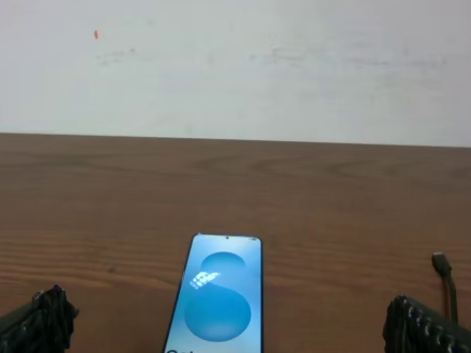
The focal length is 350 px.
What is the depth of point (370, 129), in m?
0.609
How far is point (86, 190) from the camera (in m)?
0.454
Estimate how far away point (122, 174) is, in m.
0.494
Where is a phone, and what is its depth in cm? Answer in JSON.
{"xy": [212, 351], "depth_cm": 25.5}
